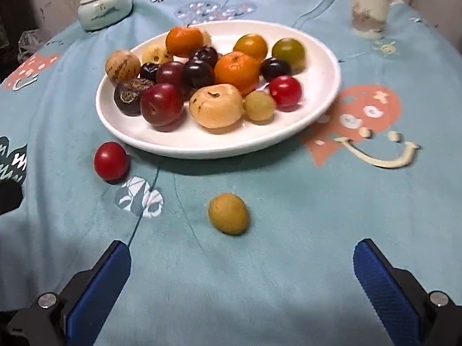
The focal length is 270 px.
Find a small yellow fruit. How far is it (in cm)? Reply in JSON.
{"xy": [228, 213], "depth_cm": 16.9}
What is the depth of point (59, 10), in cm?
110.0
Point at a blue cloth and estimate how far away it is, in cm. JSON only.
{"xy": [291, 274], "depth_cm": 15.7}
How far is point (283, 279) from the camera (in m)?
0.156
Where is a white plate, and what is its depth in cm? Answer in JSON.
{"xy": [317, 111], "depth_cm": 20.4}
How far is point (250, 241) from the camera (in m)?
0.175
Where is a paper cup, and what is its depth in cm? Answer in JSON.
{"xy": [369, 9], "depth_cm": 33.0}
